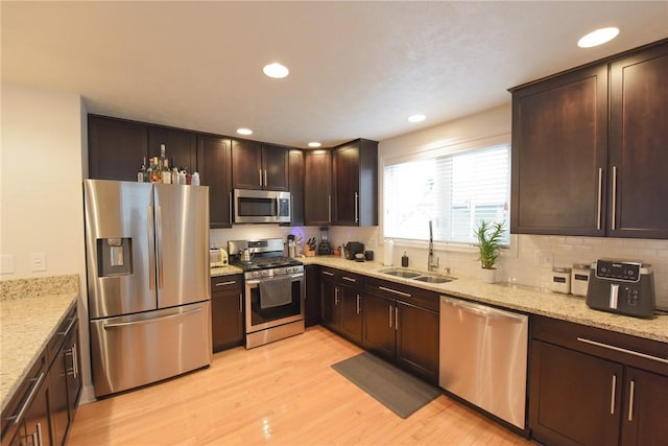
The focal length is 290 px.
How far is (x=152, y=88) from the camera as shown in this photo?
2143mm

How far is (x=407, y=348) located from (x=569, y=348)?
1.29m

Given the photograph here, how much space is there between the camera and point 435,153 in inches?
123

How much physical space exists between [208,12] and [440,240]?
2775 mm

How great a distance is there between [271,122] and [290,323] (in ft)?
7.73

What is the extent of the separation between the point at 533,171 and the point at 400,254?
176 centimetres

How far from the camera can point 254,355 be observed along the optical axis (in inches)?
122

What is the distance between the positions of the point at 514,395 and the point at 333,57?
2505mm

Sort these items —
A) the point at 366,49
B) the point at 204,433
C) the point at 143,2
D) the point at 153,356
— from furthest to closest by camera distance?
1. the point at 153,356
2. the point at 204,433
3. the point at 366,49
4. the point at 143,2

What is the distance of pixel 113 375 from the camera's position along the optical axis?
93.7 inches

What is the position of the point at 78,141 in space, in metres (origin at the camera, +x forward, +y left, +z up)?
(2.23, 2.00, 0.64)

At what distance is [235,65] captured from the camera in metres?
1.82

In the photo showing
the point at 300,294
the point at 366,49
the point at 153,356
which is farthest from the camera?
the point at 300,294

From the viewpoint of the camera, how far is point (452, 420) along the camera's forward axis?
2113 millimetres

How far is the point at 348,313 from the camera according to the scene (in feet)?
11.1

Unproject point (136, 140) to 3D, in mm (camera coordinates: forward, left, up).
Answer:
(2873, 1992, 831)

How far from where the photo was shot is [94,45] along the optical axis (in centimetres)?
160

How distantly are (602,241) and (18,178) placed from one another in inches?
167

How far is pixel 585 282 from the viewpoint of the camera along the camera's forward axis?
2.02 meters

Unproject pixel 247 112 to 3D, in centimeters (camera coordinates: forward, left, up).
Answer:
(266, 80, 103)

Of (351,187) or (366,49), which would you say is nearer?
(366,49)

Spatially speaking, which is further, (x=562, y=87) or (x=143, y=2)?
(x=562, y=87)
